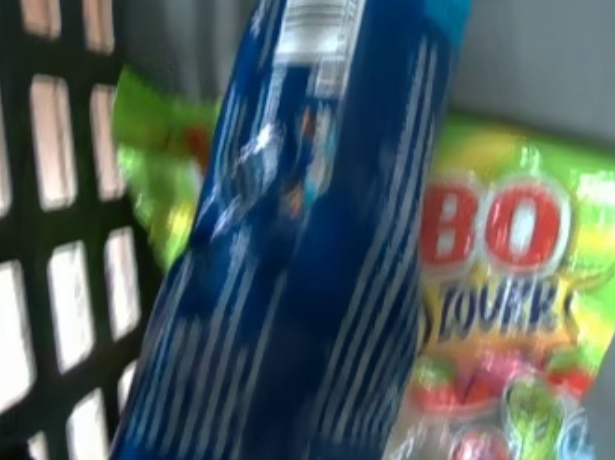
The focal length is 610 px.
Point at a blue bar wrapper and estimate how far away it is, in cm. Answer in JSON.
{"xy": [282, 332], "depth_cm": 11.4}
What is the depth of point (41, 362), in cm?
12.7
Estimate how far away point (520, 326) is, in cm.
16.1
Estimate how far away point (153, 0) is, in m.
0.165
